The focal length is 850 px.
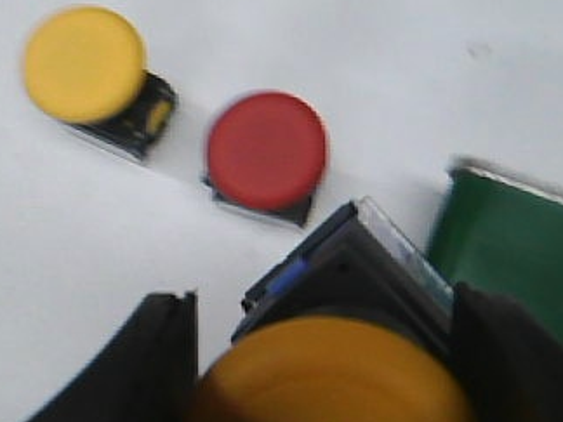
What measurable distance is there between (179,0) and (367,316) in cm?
23.3

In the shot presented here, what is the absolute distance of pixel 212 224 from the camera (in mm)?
333

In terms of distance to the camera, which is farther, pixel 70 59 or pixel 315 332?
pixel 70 59

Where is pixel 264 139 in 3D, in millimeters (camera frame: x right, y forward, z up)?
(-5, 261, 22)

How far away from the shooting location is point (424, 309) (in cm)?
14.6

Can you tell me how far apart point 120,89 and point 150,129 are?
39 mm

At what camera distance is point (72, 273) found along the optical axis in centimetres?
33.0

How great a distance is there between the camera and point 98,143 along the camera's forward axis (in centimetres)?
33.6

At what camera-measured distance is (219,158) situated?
260 mm

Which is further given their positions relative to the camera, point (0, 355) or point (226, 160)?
point (0, 355)

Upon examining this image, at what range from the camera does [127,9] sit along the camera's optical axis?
347 mm

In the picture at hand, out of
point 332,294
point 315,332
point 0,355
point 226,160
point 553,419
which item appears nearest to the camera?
point 553,419

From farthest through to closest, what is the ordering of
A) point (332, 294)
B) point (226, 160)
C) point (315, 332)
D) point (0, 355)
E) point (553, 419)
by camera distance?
point (0, 355) > point (226, 160) > point (332, 294) > point (315, 332) > point (553, 419)

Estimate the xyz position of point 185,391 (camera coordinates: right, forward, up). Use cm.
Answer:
(-1.3, 11.7, -2.4)

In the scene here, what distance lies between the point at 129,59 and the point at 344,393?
0.604 feet

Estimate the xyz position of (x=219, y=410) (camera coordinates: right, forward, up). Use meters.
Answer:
(-0.007, 0.106, -0.024)

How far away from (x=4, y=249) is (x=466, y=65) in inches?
7.67

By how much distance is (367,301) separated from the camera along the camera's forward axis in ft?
0.49

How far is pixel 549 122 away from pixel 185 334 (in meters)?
0.26

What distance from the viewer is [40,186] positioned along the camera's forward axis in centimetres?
33.5

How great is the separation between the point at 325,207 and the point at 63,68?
0.12 meters

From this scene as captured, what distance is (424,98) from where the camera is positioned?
1.114 feet

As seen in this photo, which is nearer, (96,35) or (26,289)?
(96,35)
